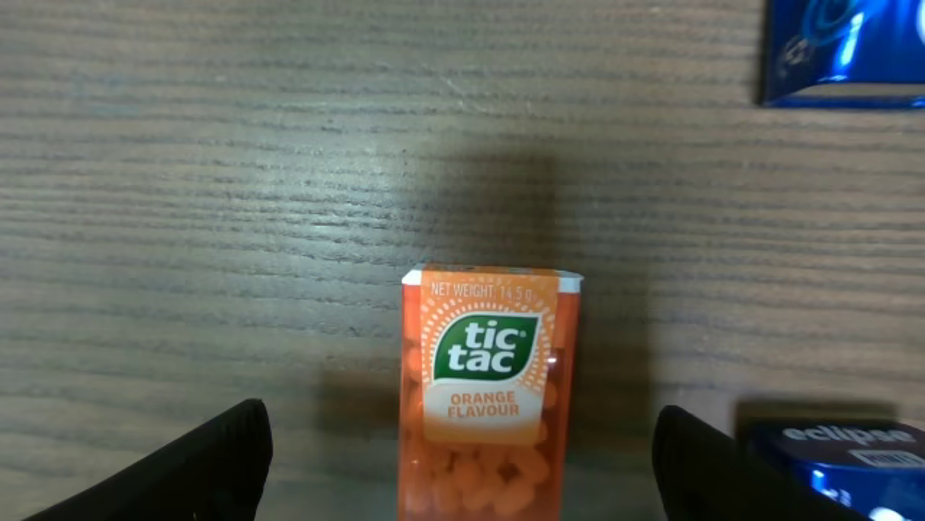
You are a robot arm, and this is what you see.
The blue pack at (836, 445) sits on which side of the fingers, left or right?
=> right
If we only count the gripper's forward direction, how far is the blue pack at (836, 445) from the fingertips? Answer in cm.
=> 0.7 cm
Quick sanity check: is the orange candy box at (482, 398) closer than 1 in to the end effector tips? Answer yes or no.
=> yes
